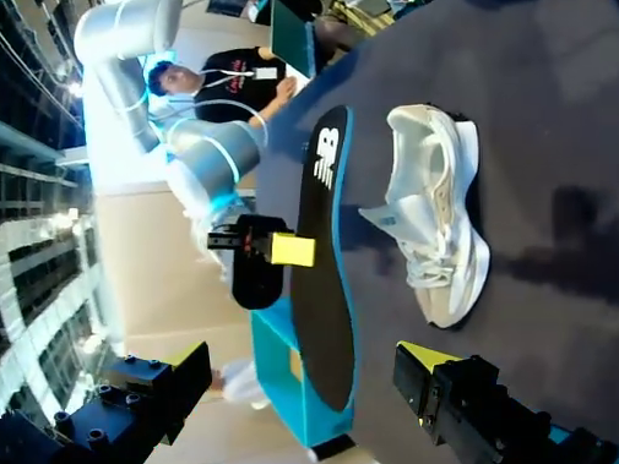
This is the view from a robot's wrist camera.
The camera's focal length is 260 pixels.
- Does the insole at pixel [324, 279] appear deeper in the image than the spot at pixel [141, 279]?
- No
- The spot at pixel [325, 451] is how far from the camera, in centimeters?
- Around 122.6 cm.
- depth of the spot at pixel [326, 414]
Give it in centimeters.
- The camera is 49.4 cm from the spot at pixel [326, 414].
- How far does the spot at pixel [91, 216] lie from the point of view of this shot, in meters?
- About 4.435 m.
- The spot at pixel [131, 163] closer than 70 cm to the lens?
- No
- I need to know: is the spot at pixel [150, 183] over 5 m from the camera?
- No
